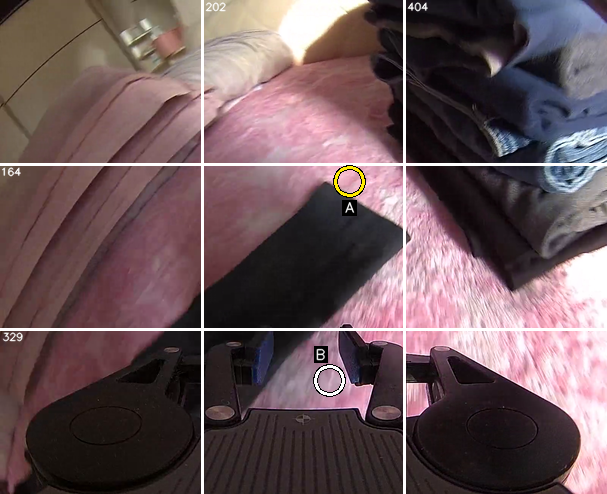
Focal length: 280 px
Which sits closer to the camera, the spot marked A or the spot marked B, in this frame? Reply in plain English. The spot marked B, I think.
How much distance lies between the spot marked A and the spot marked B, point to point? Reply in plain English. Looks like 6.9 inches.
